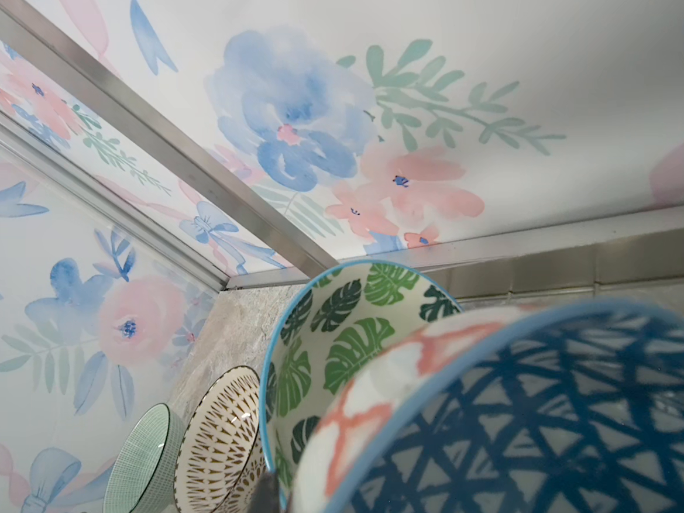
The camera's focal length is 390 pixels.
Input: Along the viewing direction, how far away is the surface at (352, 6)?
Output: 0.228 m
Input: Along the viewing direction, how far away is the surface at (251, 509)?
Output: 0.073 m
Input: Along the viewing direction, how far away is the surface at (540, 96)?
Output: 0.233 m
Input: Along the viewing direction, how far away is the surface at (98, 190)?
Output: 0.556 m
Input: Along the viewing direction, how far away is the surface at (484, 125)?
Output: 0.259 m
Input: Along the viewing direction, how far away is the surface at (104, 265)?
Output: 0.577 m
